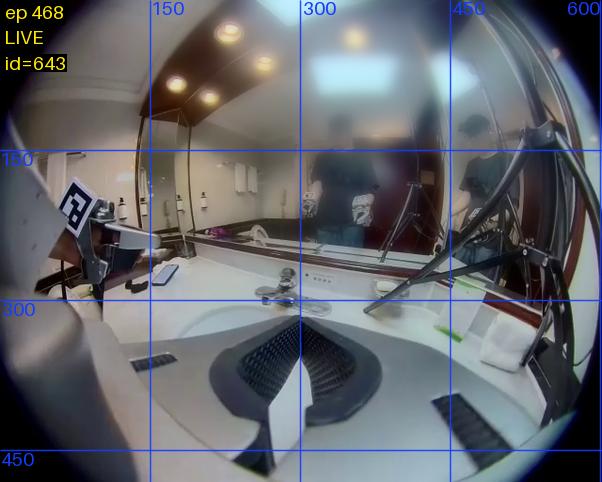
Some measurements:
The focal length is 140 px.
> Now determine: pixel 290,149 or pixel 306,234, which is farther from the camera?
The more distant is pixel 306,234.
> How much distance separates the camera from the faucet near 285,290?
The faucet near 285,290 sits about 0.39 m away.
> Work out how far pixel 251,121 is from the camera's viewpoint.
About 1.46 m from the camera.
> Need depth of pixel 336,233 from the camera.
The camera is 1.12 m from pixel 336,233.
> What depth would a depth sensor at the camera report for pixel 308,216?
Somewhere near 0.90 m.
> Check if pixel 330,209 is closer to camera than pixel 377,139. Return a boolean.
true
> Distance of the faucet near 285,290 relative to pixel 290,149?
approx 2.09 m
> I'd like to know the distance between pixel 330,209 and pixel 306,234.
1.37 m or so.
